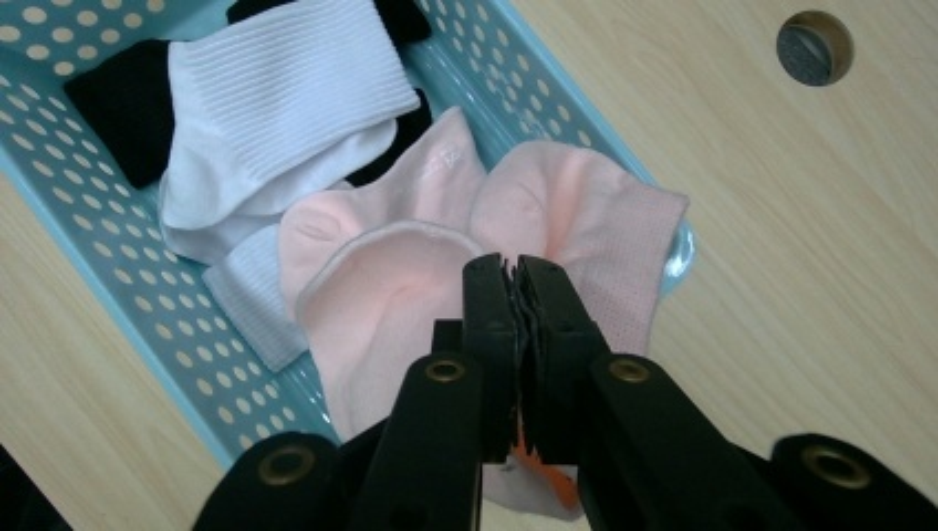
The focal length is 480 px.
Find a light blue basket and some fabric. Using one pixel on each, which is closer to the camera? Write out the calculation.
Light blue basket: pixel (483, 69), depth ≈ 25.9 cm
Fabric: pixel (262, 78), depth ≈ 23.3 cm
Comparison: 23.3 < 25.9
Answer: fabric
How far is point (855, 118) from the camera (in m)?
0.296
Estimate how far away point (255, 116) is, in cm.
23.9
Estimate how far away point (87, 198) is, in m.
0.222
